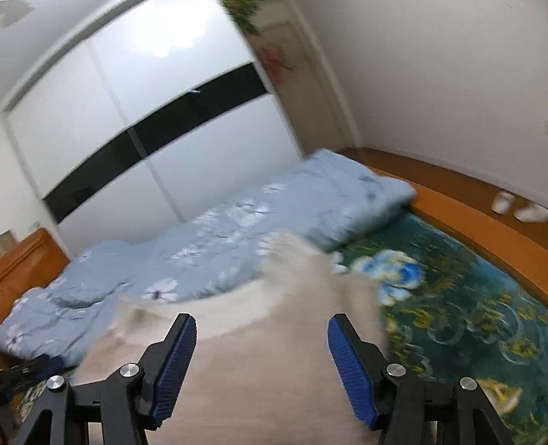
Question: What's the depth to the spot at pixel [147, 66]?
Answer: 1.56 meters

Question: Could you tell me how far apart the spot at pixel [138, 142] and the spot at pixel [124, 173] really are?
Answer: 0.26 meters

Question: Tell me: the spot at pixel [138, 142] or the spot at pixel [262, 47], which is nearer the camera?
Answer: The spot at pixel [138, 142]

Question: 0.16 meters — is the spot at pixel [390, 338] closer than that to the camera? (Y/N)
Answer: N

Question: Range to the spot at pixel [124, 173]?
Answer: 1.78 meters

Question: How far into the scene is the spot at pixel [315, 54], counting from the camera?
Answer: 3.01 meters

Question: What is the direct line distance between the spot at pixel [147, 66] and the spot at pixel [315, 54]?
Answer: 2.35 meters

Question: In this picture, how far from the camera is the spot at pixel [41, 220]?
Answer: 1.62 meters

